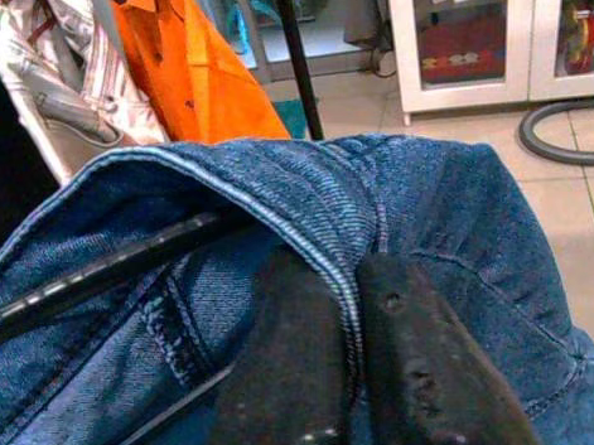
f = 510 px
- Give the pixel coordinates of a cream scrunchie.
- I can't tell, because I don't see any cream scrunchie.
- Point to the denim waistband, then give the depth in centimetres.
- <280, 187>, 9.6 cm
